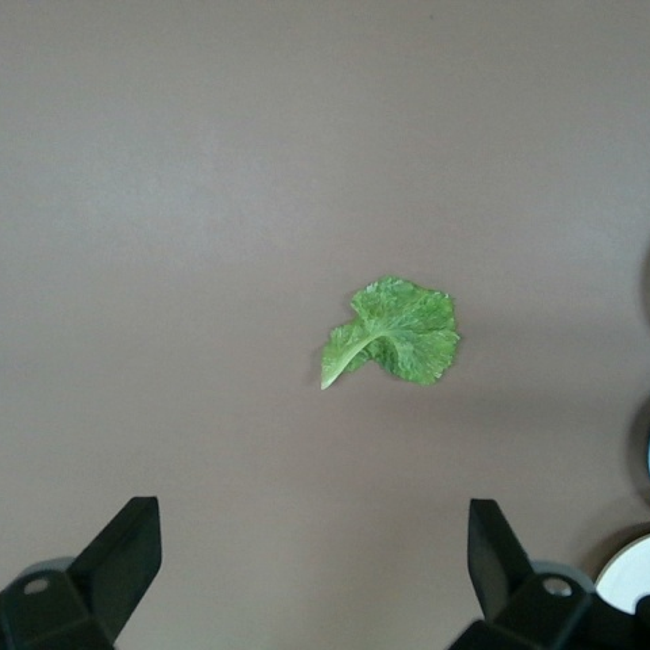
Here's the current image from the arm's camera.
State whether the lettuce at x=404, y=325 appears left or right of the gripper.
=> right
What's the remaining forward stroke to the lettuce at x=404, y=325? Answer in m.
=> 0.431
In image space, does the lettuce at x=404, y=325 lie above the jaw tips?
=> yes
